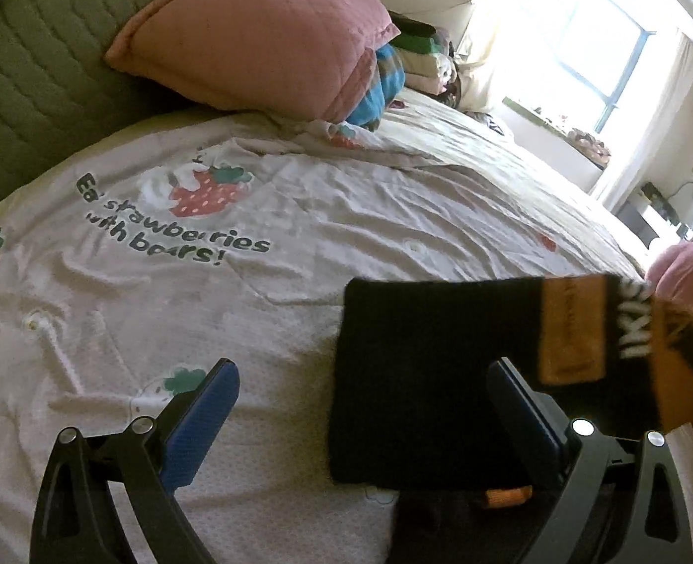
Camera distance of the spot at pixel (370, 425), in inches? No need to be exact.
Roughly 7 in from the viewpoint.
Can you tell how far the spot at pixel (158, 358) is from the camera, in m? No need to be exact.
Depth: 0.18 m.
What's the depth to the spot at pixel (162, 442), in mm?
Its depth is about 62 mm.
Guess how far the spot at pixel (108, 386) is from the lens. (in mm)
Roughly 151 mm from the viewpoint.
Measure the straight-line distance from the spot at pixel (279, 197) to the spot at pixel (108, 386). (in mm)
Somewhere around 272 mm.
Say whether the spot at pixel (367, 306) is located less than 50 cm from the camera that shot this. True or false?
True.
